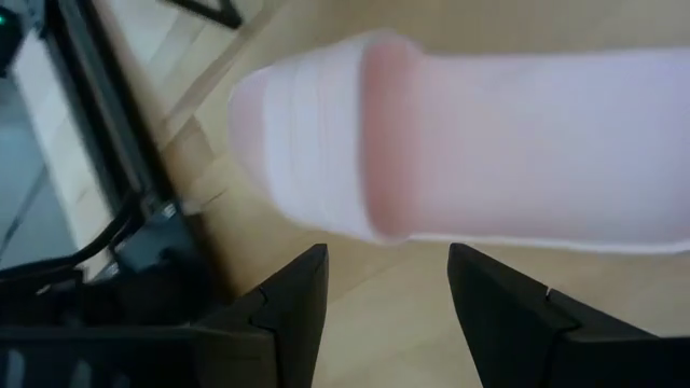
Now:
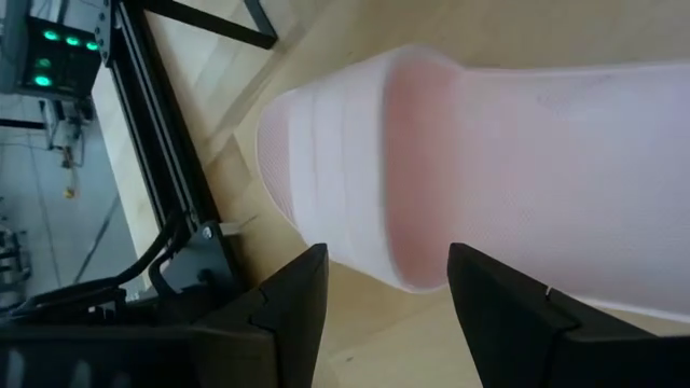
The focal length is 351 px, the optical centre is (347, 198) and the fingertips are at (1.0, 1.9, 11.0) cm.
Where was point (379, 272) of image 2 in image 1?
[357, 231]
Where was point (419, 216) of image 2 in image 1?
[390, 182]
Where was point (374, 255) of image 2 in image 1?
[353, 220]
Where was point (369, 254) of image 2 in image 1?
[348, 219]
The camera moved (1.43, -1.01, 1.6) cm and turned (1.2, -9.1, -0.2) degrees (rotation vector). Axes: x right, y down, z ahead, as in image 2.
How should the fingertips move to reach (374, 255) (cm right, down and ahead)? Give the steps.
Match in image 1: (353, 220)
Lens distortion: small
Corrected for the turn = (353, 220) rotated by (-1.2, 9.1, 0.2) degrees = (409, 228)
Shift in x = 409 − 374 = 35 px
Pixels from centre = 409 − 347 = 62 px
Depth = (focal length × move right − pixels from centre × move ahead) ÷ shift = (351 × 1.43 − 62 × 1.6) ÷ 35 = (501.93 − 99.2) ÷ 35 = 402.73 ÷ 35 = 11.5 cm
Right of the camera = (x − centre x) × depth ÷ focal length = (374 − 347) × 11.5 ÷ 351 = 0.9 cm
Down from the camera = (y − centre y) × depth ÷ focal length = (255 − 198) × 11.5 ÷ 351 = 1.9 cm
From the fingertips = (right, down, depth) − fingertips = (0.9, 1.9, 11.5) − (1.0, 1.9, 11.0) = (-0.1, 0.0, 0.5) cm
Would closing now pinch that exact spot? maybe
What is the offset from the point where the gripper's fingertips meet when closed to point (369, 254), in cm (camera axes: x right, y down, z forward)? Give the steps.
Match in image 1: (348, 219)
Lens distortion: small
Corrected for the turn = (348, 219) rotated by (-1.2, 9.1, 0.2) degrees = (404, 227)
Shift in x = 404 − 369 = 35 px
Pixels from centre = 404 − 347 = 57 px
Depth = (focal length × move right − pixels from centre × move ahead) ÷ shift = (351 × 1.43 − 57 × 1.6) ÷ 35 = (501.93 − 91.2) ÷ 35 = 410.73 ÷ 35 = 11.7 cm
Right of the camera = (x − centre x) × depth ÷ focal length = (369 − 347) × 11.7 ÷ 351 = 0.7 cm
Down from the camera = (y − centre y) × depth ÷ focal length = (254 − 198) × 11.7 ÷ 351 = 1.9 cm
From the fingertips = (right, down, depth) − fingertips = (0.7, 1.9, 11.7) − (1.0, 1.9, 11.0) = (-0.3, 0.0, 0.7) cm
Would closing now pinch that exact spot? maybe
